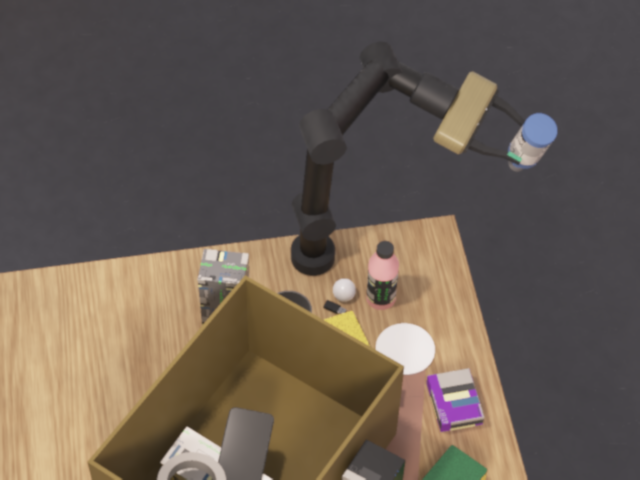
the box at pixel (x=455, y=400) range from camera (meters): 2.46
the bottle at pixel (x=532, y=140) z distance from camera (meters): 2.49
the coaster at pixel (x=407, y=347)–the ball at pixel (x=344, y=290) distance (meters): 0.15
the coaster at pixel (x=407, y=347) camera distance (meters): 2.54
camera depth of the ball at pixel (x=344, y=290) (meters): 2.57
